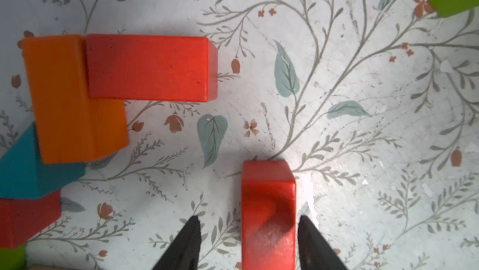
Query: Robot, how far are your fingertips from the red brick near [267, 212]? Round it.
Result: 1cm
